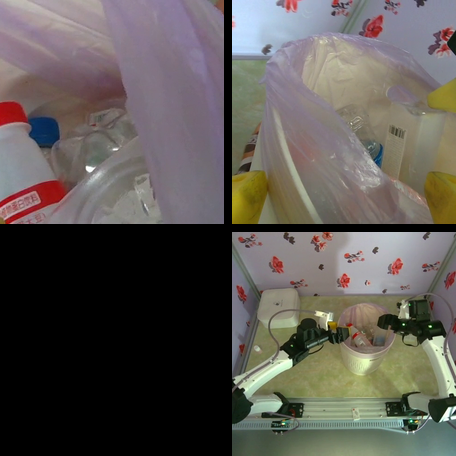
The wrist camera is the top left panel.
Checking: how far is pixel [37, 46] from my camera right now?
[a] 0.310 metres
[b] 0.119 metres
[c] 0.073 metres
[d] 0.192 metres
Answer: d
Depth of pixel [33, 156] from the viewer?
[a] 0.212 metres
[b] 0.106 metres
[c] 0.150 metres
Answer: a
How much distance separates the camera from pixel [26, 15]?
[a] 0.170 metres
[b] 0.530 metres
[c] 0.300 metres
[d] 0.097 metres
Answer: a
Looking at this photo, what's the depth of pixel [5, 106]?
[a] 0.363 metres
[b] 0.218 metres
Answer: b
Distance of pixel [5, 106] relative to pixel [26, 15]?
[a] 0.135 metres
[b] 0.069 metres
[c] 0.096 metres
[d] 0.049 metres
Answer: b
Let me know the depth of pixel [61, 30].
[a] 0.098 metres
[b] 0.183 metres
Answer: b
